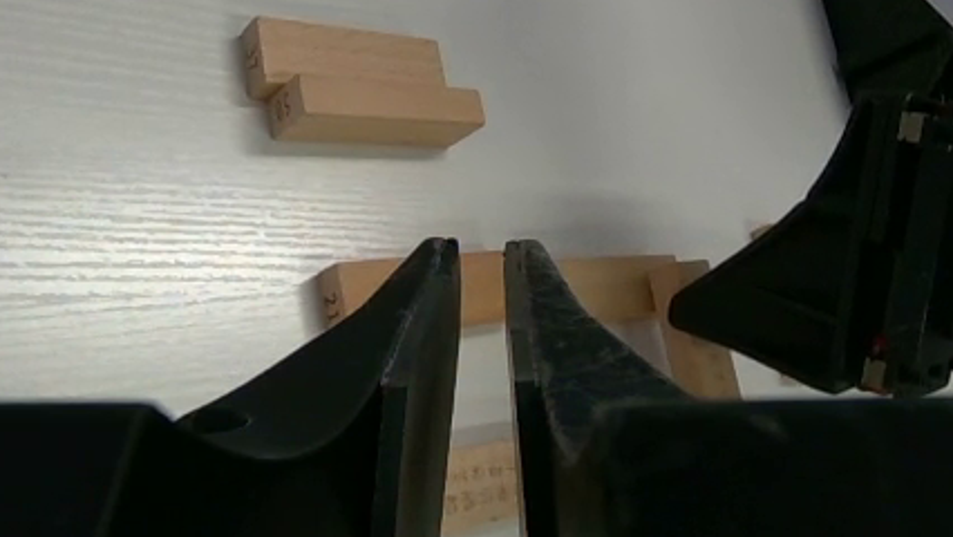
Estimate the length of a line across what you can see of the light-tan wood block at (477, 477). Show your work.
Actual size ~ 2.5 cm
Endpoints: (476, 445), (480, 526)
Size in pixels = sqrt((480 - 476)**2 + (526 - 445)**2) = 81 px
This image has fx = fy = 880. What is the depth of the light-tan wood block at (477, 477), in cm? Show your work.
Depth = focal length * actual size / size in pixels = 880 * 2.5 / 81 = 27.2 cm
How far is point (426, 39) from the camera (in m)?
0.338
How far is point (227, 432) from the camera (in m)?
0.070
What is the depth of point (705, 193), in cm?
44.0
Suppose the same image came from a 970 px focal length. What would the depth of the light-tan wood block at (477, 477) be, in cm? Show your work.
Depth = focal length * actual size / size in pixels = 970 * 2.5 / 81 = 29.9 cm
